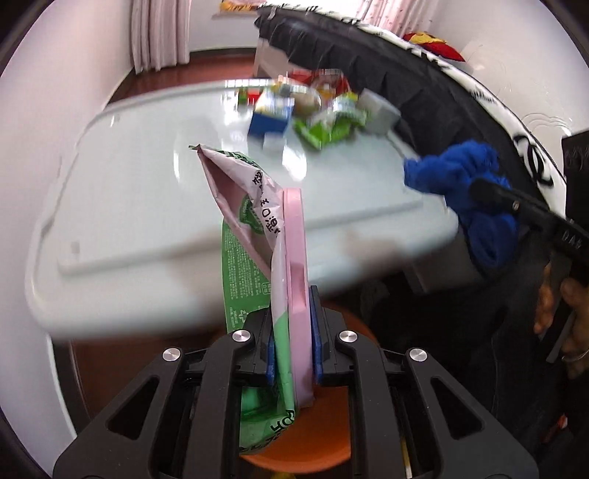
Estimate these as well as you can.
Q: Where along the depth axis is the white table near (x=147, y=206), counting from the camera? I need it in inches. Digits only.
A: 8.1
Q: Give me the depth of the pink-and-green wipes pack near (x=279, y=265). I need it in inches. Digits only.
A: 3.4
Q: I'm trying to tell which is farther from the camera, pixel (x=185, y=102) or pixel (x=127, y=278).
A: pixel (x=185, y=102)
